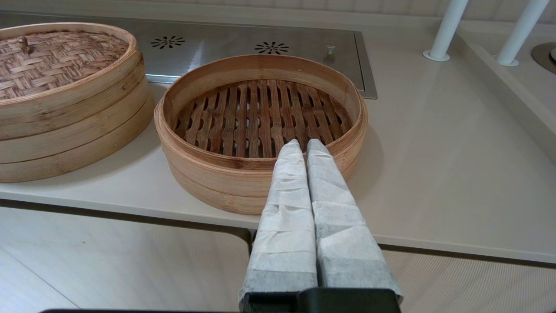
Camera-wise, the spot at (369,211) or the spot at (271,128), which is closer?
spot at (369,211)

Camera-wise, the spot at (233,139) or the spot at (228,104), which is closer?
spot at (233,139)

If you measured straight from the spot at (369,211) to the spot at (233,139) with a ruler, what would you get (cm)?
20.4

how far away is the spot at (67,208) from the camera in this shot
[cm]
35.2

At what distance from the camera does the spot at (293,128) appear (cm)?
41.4

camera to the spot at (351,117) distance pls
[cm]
42.1

